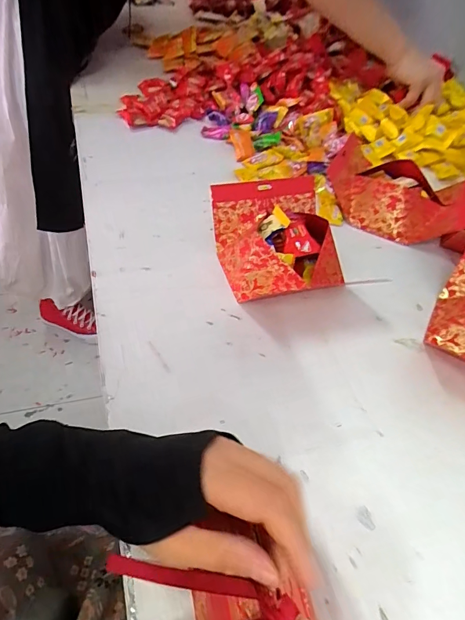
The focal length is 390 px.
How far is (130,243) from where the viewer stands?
1.476ft

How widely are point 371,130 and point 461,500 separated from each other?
547mm

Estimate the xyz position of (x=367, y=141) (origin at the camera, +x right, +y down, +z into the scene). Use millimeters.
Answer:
(208, -261, 646)

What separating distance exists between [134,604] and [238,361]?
0.202 meters

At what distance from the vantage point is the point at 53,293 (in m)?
1.042

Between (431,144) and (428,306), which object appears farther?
(431,144)

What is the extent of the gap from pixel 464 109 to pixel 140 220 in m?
0.596

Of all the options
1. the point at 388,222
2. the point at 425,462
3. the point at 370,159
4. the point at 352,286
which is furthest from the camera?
the point at 370,159

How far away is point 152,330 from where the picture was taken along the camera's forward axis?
1.231ft

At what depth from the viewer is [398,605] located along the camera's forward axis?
25.7 centimetres

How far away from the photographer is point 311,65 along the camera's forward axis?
68.0 cm

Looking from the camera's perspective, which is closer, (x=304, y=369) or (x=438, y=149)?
(x=304, y=369)

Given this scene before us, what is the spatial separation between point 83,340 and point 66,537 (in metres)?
0.852

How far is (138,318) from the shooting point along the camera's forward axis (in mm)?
383

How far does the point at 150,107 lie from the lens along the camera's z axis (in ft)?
2.091

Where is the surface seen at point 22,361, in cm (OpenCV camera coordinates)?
(-63.0, 15.4, 111.4)

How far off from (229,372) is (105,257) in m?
0.195

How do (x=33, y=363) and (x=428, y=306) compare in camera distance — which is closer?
(x=428, y=306)

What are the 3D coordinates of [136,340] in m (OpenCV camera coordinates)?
(-0.092, 0.029, 0.365)

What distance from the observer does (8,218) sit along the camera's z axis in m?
0.825

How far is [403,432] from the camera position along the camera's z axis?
343 mm

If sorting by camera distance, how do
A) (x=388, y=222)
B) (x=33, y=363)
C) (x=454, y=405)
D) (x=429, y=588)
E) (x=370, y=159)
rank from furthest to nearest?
(x=33, y=363) → (x=370, y=159) → (x=388, y=222) → (x=454, y=405) → (x=429, y=588)

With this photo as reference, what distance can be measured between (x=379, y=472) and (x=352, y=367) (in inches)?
3.80
